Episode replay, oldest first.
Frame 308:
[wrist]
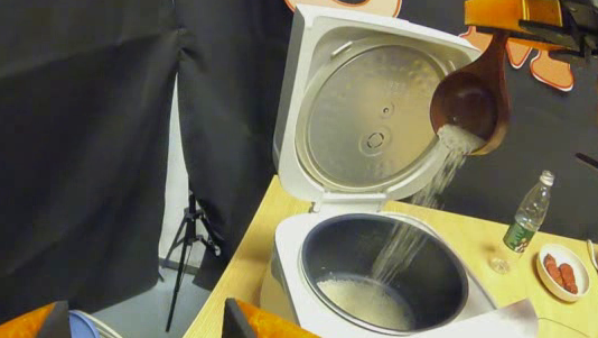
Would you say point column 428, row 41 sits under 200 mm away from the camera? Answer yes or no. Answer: No
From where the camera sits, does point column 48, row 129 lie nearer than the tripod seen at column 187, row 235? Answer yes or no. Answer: Yes
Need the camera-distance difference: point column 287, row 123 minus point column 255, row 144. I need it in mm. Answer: -684 mm
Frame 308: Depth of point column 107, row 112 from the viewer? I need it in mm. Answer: 665 mm
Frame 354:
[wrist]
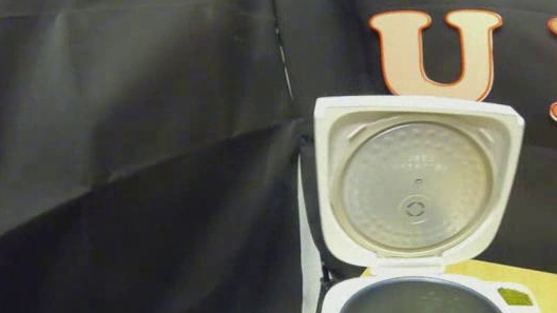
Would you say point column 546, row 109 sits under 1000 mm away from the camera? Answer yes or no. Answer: Yes
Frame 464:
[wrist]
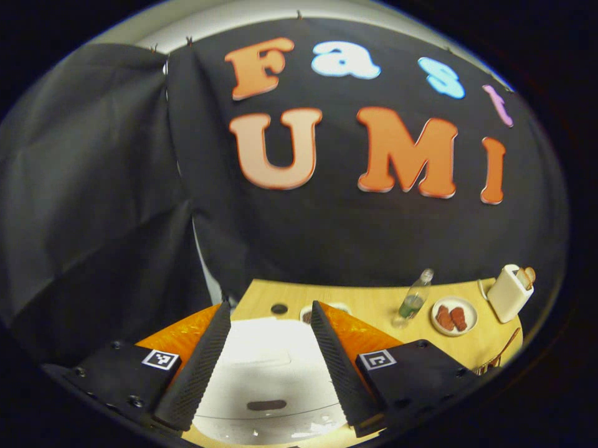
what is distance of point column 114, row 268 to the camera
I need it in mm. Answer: 424 mm
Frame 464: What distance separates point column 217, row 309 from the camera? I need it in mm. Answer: 122 mm
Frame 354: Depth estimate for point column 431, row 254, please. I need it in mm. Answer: 409 mm
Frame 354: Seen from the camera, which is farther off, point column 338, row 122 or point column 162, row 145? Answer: Point column 162, row 145
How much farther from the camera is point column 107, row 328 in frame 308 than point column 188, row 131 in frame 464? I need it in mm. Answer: 280 mm
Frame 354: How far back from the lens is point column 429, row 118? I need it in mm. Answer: 341 mm
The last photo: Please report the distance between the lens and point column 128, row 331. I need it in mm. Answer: 434 mm
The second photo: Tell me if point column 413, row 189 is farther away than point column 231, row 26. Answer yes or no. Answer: No
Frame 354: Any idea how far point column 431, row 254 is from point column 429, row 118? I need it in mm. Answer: 217 mm
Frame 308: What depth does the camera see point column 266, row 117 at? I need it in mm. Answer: 1021 mm
